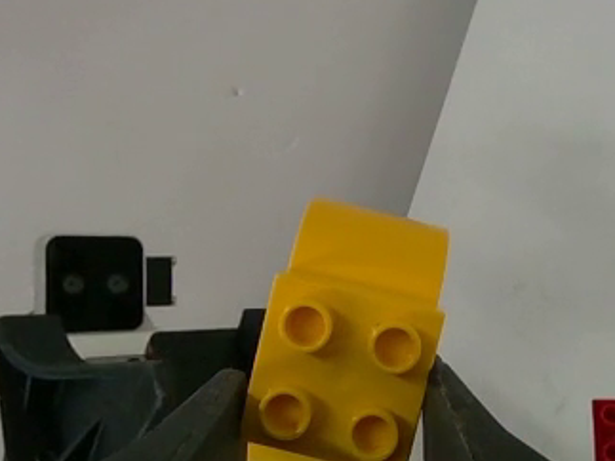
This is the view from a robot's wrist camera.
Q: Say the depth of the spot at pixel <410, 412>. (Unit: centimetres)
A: Approximately 13.1 cm.
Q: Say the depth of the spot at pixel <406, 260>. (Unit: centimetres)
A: Approximately 14.7 cm.
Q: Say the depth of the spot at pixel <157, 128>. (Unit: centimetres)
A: Approximately 67.0 cm.
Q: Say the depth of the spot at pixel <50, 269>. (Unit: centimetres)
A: Approximately 31.4 cm.
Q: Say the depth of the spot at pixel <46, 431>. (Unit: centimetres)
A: Approximately 24.7 cm.
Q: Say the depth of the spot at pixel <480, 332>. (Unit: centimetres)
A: Approximately 51.2 cm.
